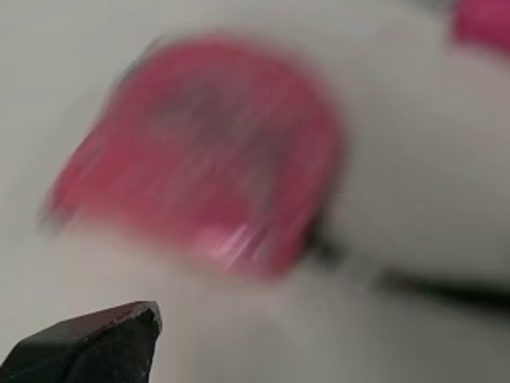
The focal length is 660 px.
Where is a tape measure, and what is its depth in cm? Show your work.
Position in the image: (208, 158)
Endpoints: (173, 249), (236, 37)
Size in the image = sqrt((236 - 173)^2 + (249 - 37)^2) = 221 px
True size ≈ 5.5 cm
Distance from the camera = focal length * true size / size in the image = 660 * 5.5 / 221 = 16.4 cm
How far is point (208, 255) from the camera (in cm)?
15.4
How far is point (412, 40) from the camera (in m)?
0.178
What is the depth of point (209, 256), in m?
0.155
